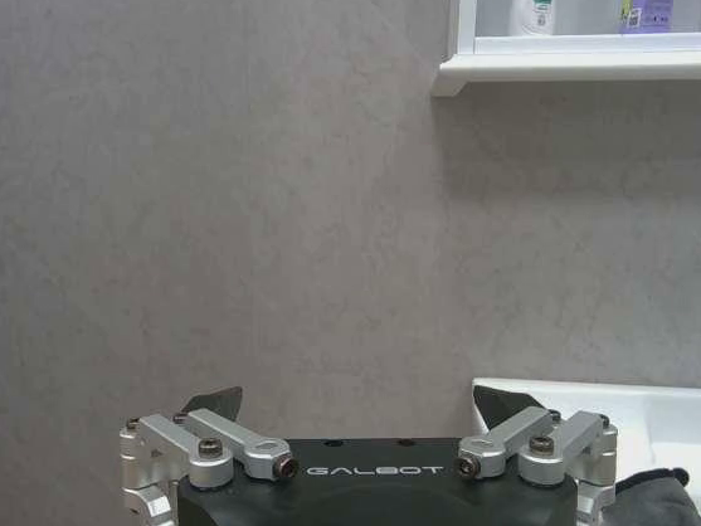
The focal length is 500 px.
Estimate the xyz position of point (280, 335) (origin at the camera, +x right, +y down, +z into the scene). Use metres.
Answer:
(-0.099, 0.102, 0.690)

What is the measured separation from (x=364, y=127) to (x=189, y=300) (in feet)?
1.099

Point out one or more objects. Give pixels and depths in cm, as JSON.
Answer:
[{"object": "washbasin", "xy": [671, 408], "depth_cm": 62.7}, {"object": "towel", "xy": [658, 514], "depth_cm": 41.8}]

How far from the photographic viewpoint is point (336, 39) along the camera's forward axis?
62.4 centimetres

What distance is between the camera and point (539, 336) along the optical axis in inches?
25.91

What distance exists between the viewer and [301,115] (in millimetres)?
641

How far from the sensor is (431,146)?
63.4cm

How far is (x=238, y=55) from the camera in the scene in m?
0.633

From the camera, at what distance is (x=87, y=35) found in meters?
0.639

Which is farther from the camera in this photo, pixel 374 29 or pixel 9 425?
pixel 9 425

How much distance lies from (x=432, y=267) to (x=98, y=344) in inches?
19.34

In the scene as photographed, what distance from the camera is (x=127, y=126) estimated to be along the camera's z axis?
25.77 inches

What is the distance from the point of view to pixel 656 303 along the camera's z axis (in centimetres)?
63.9

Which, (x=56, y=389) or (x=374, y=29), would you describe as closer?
(x=374, y=29)

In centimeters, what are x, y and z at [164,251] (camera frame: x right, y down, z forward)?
(-25.8, -1.6, 68.0)

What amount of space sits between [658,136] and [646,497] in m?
0.414

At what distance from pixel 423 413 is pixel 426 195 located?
300 mm
